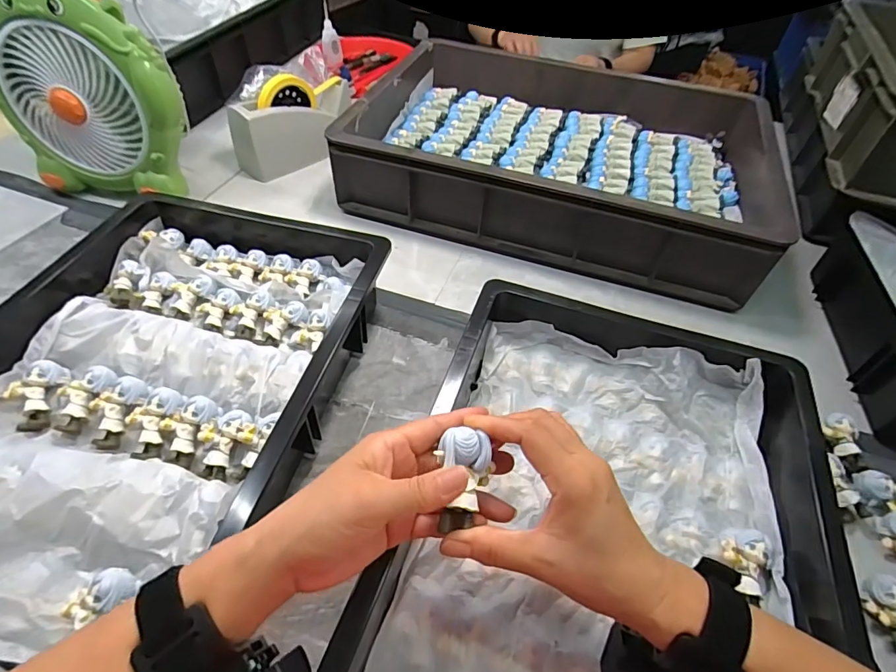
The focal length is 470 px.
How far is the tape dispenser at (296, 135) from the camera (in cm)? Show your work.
Endpoints: (227, 106), (349, 106)
Physical span ~ 19.0 cm
Span in pixels = 349 - 227 = 122 px
Depth = focal length * physical span / span in pixels = 470 * 19.0 / 122 = 73.2 cm
